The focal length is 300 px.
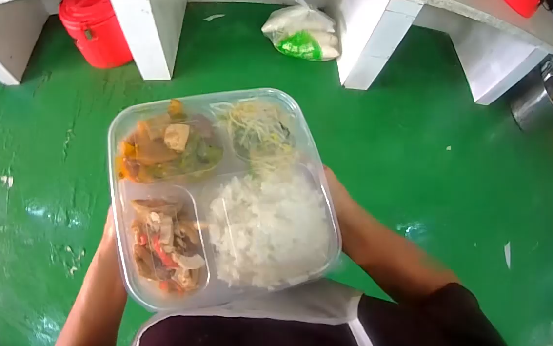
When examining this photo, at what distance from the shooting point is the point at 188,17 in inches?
66.76

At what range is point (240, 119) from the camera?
0.347m

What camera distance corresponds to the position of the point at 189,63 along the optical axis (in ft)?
5.141

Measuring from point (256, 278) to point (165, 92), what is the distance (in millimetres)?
1393

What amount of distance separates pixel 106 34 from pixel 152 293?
4.477 ft

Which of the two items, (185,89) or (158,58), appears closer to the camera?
(158,58)

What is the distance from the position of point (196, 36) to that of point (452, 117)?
188.6 cm

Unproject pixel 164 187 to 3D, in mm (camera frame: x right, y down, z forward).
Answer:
(-119, 17, 305)

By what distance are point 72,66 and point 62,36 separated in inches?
15.10

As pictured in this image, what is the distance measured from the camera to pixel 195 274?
29.0 centimetres

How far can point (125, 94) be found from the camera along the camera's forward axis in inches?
57.75

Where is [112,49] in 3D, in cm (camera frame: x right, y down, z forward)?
(-80.8, -61.0, 123.9)

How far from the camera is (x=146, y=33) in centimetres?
108.8

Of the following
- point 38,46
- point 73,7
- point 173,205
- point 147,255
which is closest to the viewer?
point 147,255

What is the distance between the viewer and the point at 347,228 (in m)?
0.355

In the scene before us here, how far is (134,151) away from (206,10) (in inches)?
69.29

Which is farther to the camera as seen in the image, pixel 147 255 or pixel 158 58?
pixel 158 58

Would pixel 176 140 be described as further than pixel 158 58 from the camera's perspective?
No

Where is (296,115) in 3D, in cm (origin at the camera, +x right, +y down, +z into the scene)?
(2.6, -7.0, 36.4)

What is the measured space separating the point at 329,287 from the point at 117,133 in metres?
0.291

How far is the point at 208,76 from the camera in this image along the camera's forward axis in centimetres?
152.2

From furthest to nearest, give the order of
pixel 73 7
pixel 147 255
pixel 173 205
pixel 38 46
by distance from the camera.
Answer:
pixel 38 46
pixel 73 7
pixel 173 205
pixel 147 255

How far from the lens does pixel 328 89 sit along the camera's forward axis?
5.603 feet
